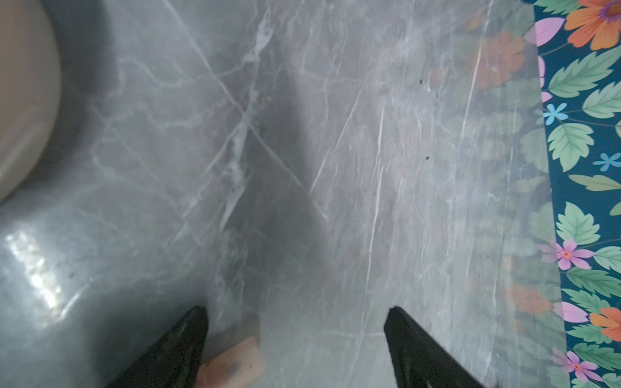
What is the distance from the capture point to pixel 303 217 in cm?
12.1

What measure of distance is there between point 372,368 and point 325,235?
9.9 cm

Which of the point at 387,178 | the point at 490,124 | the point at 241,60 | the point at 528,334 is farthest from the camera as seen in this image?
the point at 528,334

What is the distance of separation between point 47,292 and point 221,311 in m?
0.059

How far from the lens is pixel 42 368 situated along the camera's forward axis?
72mm

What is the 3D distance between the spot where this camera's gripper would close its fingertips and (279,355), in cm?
3.5

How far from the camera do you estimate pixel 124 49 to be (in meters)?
0.082

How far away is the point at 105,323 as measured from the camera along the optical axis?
0.080 meters

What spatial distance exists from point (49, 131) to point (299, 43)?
0.113 m

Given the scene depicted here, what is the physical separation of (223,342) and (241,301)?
0.058 ft

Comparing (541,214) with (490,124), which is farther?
(541,214)

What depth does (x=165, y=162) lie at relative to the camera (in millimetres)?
89

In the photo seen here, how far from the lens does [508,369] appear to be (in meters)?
0.270

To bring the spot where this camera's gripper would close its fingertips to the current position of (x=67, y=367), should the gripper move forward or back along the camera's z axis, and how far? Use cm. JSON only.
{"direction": "back", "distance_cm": 2.0}

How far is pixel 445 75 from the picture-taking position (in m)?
0.196

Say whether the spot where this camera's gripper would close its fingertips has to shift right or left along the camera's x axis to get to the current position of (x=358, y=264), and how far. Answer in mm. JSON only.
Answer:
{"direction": "right", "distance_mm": 40}

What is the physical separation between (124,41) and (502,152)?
360 millimetres

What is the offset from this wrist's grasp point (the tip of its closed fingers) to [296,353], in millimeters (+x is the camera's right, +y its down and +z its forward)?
(0, 30, 25)

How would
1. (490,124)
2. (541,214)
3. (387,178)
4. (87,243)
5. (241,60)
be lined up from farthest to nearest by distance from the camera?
(541,214), (490,124), (387,178), (241,60), (87,243)

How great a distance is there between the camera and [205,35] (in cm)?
9.6

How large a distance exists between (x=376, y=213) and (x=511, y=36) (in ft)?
1.049

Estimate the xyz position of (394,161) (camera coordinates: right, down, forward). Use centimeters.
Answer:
(7.1, -2.4, 16.0)

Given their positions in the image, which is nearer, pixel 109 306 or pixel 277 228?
pixel 109 306

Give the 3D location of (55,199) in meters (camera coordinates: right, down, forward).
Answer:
(-0.082, 0.001, 0.073)

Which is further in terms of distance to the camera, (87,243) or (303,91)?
(303,91)

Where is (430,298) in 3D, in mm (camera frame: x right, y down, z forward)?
(114, 82, 184)

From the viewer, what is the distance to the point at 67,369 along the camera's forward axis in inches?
2.94
